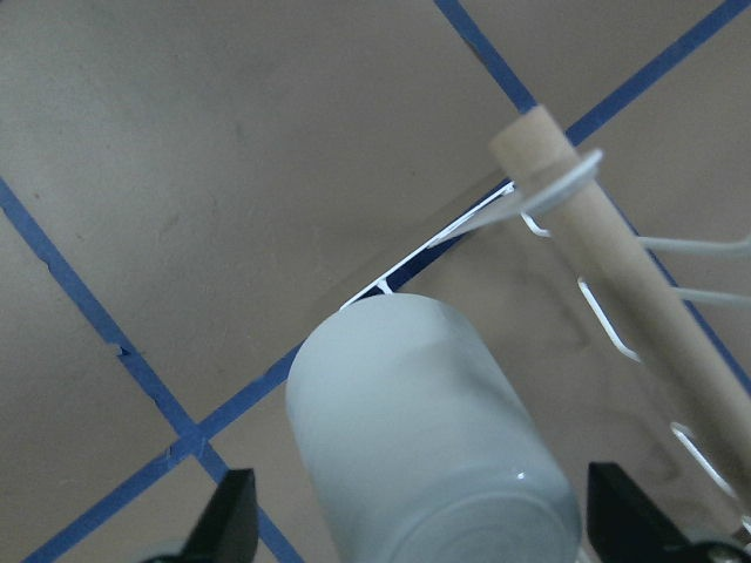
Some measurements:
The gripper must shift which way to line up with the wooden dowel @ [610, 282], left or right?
Right
